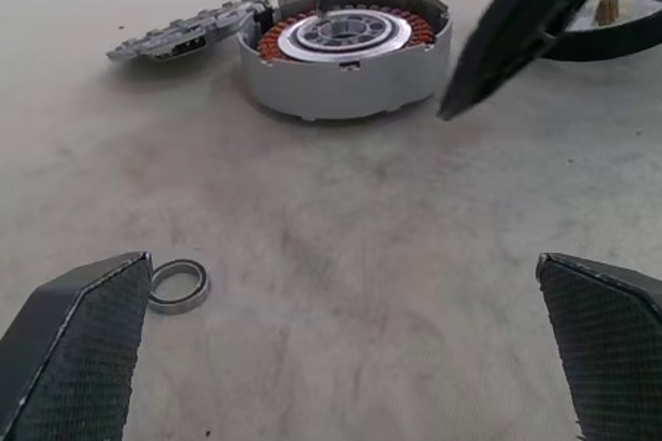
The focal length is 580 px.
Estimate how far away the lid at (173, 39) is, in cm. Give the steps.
Actual size ≈ 8.0 cm
Opposite edges: (120, 61), (271, 1)
Apparent size = √((271 - 120)² + (61 - 1)²) = 162 px
Distance from the camera = focal length × actual size / apparent size = 580 × 8.0 / 162 = 28.6 cm
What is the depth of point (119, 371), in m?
0.089
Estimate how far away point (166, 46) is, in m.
0.278
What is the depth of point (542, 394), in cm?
13.2
